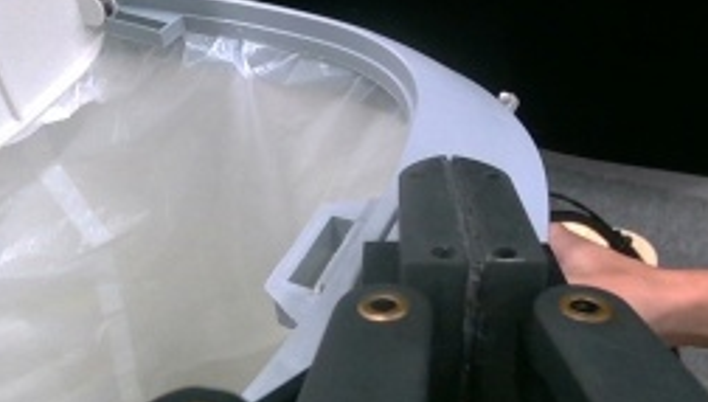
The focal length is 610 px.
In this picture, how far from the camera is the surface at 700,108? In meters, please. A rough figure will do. 0.99 m
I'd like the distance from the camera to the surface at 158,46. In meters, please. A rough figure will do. 0.22 m
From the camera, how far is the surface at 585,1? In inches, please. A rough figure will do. 38 in
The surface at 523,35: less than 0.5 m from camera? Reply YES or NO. NO
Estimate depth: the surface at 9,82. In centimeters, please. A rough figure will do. 20 cm
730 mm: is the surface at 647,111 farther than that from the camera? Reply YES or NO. YES
